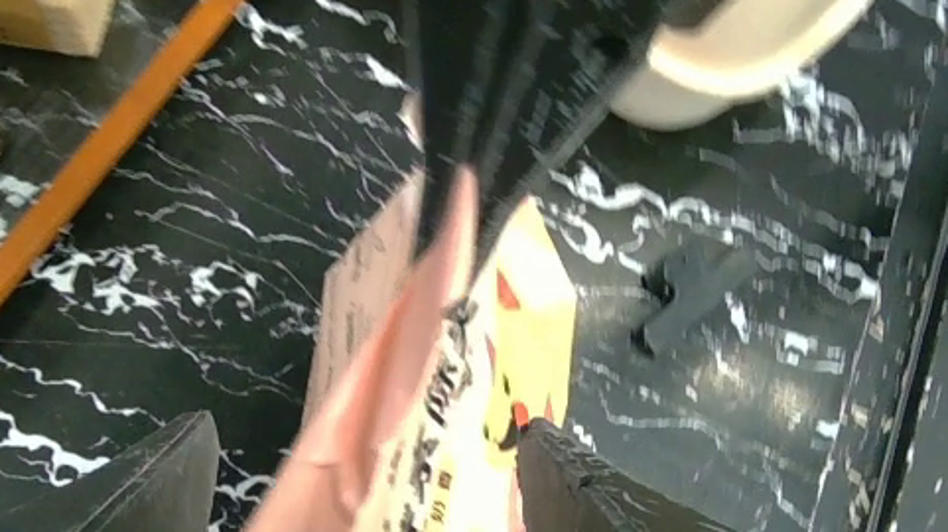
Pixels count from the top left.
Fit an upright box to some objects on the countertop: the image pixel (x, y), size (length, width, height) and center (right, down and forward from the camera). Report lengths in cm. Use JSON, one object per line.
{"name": "black plastic part", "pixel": [694, 280], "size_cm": [10.2, 4.3, 1.6], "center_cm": [13.6, 1.3, 50.5]}

